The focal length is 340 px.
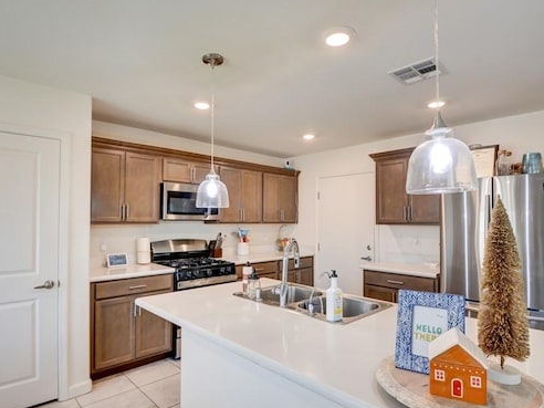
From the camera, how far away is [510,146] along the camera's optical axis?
343 cm

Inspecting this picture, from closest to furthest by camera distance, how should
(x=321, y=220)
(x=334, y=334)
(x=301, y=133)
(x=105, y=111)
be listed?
1. (x=334, y=334)
2. (x=105, y=111)
3. (x=301, y=133)
4. (x=321, y=220)

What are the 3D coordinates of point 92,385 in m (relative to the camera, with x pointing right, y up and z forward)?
(-1.54, -1.55, 2.87)

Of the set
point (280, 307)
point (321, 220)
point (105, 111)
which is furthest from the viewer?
point (321, 220)

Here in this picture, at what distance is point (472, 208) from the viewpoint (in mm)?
2965

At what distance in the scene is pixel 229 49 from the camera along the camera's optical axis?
6.71 feet

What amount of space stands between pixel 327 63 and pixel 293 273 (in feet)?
10.2

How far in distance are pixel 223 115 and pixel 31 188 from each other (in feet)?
5.80

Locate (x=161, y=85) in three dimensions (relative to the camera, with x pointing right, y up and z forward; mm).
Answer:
(-861, 923, 2612)

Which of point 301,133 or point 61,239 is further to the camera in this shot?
point 301,133

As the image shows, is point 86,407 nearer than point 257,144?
Yes

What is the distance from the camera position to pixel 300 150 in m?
5.09

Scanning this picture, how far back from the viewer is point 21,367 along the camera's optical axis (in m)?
2.49

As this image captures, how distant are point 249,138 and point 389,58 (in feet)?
7.86

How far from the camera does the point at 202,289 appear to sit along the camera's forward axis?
2644mm

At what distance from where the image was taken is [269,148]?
16.2 ft

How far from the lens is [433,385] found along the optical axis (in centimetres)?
102

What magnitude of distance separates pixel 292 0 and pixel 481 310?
1.49m

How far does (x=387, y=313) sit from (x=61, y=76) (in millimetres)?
2742

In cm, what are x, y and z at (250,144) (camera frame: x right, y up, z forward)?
(-30, 82, 465)

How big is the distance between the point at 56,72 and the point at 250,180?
9.08 feet

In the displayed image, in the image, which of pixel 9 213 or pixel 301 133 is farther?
pixel 301 133

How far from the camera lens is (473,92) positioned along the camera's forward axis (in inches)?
109
